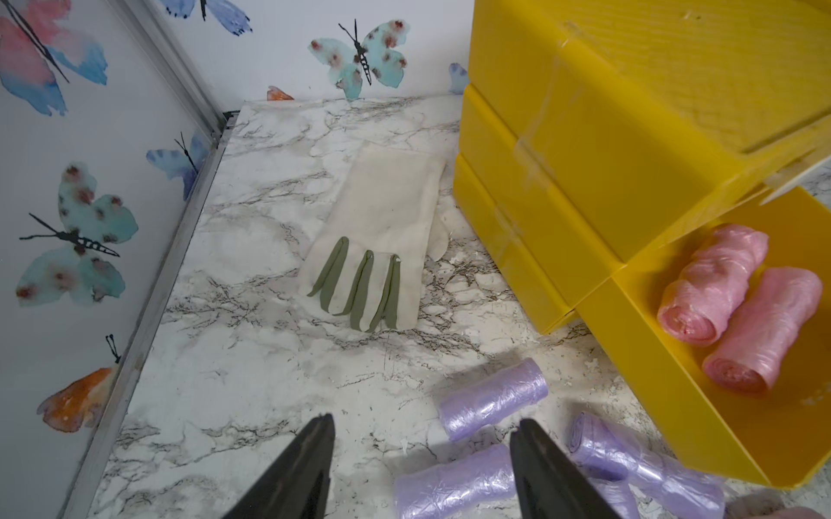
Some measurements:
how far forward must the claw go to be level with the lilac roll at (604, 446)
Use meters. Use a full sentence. In the pointing direction, the distance still to close between the jaws and the lilac roll at (604, 446) is 0.090 meters.
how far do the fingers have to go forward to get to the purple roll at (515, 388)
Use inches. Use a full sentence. The forward offset of the purple roll at (515, 388) from the gripper's fingertips along the gripper's axis is 5.0 inches.
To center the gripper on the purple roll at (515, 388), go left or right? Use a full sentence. In the photo, the purple roll at (515, 388) is found to the right of the gripper.
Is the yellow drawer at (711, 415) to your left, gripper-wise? No.
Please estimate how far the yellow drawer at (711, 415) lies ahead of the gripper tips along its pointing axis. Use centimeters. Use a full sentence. Looking down the gripper's axis, the fingertips are behind the yellow drawer at (711, 415) by 5.1 centimeters.
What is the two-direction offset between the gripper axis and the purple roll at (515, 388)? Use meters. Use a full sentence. The in-plane displacement from the gripper axis to the purple roll at (515, 388) amounts to 0.087 meters right and 0.126 meters down.
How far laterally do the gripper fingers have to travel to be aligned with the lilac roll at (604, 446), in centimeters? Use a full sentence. With respect to the gripper tips, the lateral displacement of the lilac roll at (604, 446) is 15.5 centimeters right.
